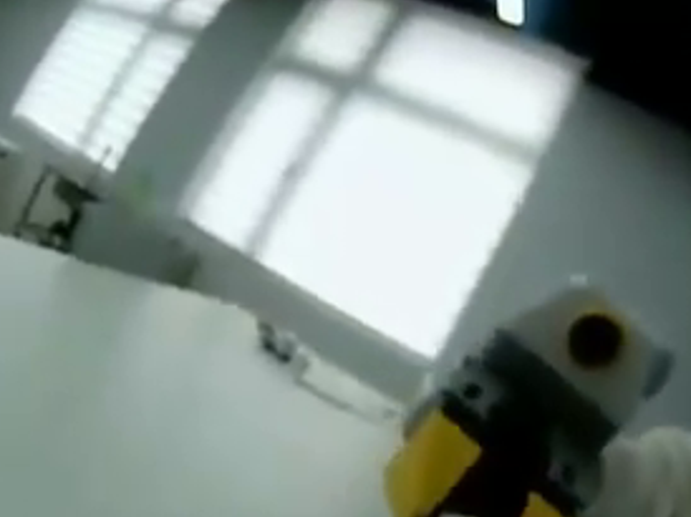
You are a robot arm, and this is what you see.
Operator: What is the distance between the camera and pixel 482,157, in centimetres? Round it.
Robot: 255cm
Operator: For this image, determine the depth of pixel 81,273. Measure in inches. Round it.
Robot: 51in
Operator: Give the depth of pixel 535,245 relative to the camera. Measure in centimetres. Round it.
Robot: 238cm
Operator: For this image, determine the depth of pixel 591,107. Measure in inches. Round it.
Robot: 95in
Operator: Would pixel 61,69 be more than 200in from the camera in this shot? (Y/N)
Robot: N
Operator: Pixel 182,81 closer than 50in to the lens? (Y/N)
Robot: N
